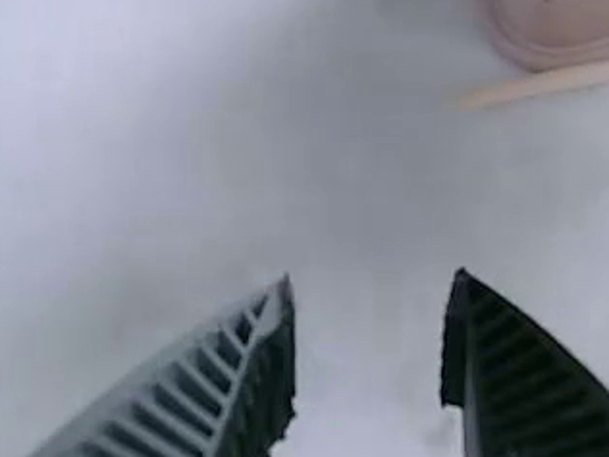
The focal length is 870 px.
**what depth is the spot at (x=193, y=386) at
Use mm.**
109 millimeters.

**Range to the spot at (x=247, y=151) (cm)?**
22.6 centimeters.

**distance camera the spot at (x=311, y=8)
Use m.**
0.236 meters.

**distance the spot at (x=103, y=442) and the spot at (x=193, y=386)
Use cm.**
1.5 centimeters.

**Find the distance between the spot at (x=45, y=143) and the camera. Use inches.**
9.5 inches.

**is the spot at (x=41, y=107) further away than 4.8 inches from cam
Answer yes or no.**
Yes.

